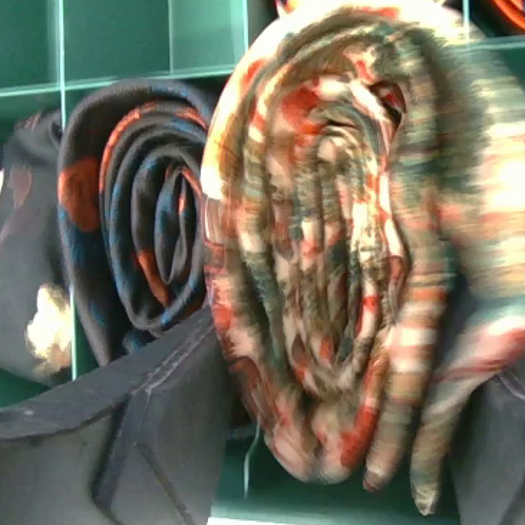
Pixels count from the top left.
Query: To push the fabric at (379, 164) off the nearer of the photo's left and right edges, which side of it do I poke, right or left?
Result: Left
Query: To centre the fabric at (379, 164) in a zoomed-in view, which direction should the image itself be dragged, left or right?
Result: Left
